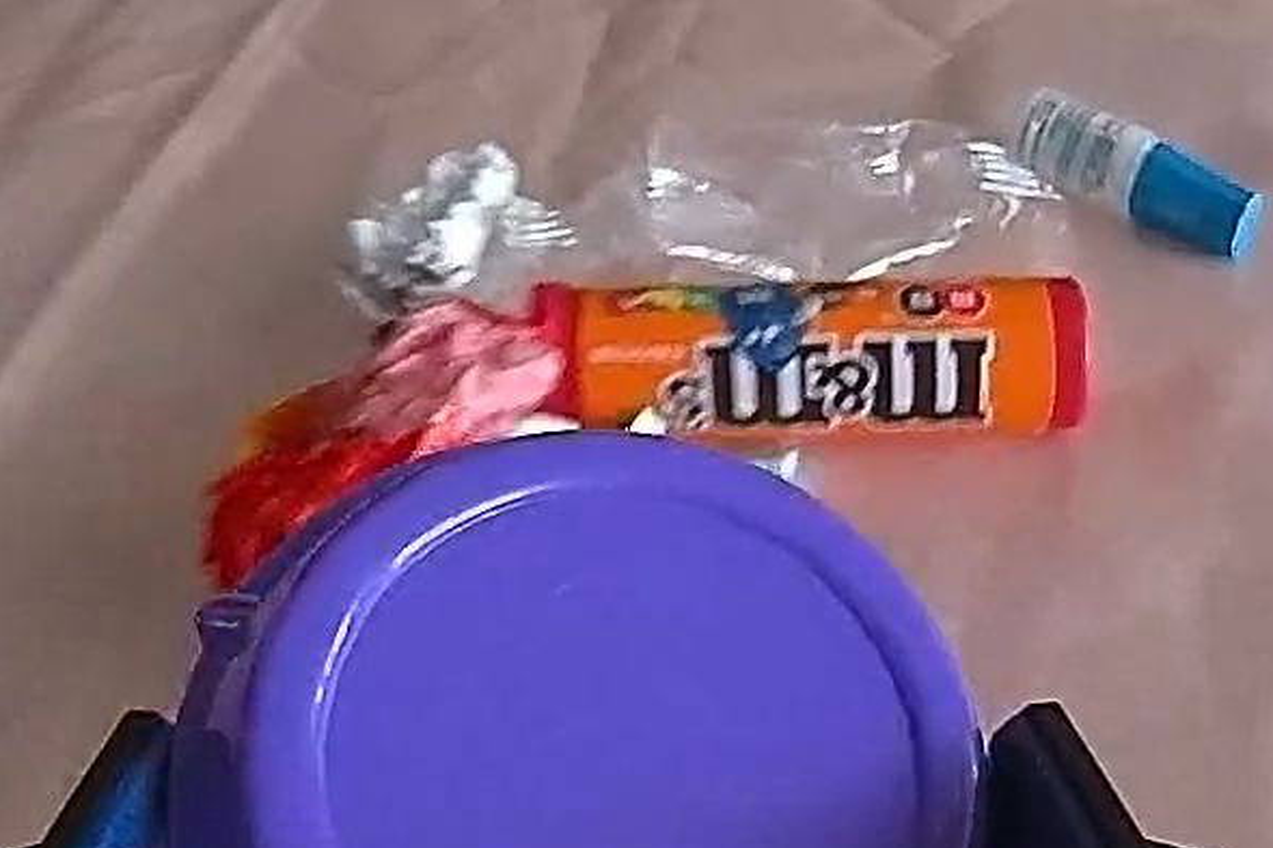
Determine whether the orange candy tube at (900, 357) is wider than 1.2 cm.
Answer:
Yes
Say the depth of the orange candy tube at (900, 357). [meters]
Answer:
0.22 m
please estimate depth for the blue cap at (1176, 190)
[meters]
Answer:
0.25 m
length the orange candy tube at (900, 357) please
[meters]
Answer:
0.09 m
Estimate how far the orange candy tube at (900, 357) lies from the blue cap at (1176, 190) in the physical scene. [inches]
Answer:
3 in
